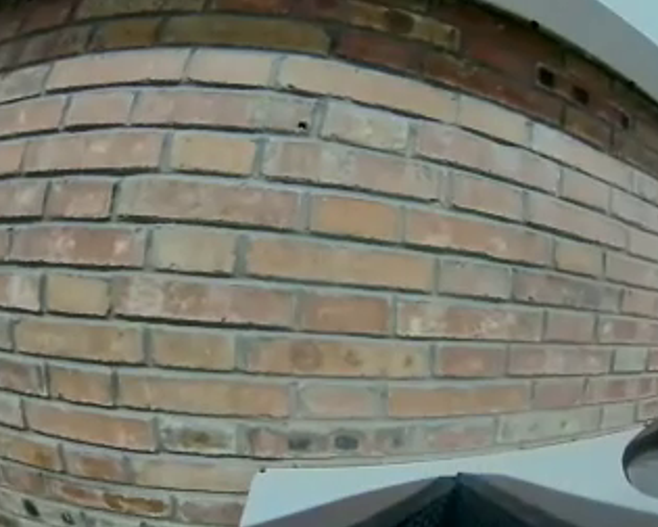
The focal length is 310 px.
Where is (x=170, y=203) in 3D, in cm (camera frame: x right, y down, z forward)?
(-19.4, -7.4, 40.2)

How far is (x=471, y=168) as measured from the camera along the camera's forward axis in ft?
1.324

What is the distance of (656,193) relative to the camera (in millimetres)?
403

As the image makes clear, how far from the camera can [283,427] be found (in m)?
0.392

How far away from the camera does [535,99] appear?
40.7 centimetres

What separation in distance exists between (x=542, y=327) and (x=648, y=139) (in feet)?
1.540

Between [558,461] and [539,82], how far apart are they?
626 mm

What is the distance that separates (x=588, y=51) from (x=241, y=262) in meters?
0.613

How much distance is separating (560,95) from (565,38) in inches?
4.63

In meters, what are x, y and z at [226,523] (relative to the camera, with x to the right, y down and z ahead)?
(-0.179, 0.357, 0.387)

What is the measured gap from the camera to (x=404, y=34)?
0.409 meters

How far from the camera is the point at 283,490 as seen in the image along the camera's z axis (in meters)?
0.341

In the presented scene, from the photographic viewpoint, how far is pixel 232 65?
1.337ft

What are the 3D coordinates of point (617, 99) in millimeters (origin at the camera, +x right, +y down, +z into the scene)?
(493, -346, 408)

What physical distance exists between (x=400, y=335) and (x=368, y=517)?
1.111 feet

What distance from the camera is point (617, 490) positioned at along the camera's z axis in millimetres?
240

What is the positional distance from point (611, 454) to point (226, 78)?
0.821 metres

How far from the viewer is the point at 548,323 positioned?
1.298ft
